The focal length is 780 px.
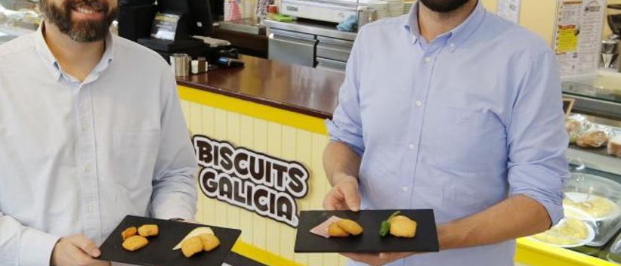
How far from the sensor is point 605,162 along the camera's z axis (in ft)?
9.92

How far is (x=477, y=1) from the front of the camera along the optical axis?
1.87 m

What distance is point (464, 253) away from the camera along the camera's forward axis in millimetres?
1861

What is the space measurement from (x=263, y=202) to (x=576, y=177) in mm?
1510

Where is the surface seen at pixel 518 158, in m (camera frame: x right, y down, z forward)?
(0.47, 0.06, 1.78)

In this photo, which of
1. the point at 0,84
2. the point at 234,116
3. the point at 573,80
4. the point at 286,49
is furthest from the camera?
the point at 286,49

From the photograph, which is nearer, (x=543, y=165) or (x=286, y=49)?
(x=543, y=165)

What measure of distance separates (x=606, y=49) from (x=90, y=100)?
14.5 ft

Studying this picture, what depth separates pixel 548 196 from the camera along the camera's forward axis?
69.5 inches

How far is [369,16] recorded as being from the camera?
6.32 metres

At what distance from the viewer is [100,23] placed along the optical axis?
172 centimetres

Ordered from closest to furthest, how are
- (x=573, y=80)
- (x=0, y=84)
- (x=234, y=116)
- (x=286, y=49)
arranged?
1. (x=0, y=84)
2. (x=573, y=80)
3. (x=234, y=116)
4. (x=286, y=49)

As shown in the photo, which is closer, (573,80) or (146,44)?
(573,80)

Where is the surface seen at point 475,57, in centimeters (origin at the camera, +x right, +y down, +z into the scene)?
(38, -17, 182)

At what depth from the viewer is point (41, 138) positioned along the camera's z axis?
5.70ft

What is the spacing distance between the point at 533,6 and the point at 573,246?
3.45 meters

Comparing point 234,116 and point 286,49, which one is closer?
point 234,116

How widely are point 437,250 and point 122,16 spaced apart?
11.4ft

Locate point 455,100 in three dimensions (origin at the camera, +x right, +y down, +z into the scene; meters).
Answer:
(0.33, -0.08, 1.82)

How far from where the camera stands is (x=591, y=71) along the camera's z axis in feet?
11.5

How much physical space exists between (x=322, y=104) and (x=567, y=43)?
111 centimetres

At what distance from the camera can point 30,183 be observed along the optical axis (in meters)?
1.75

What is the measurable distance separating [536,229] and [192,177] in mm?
876
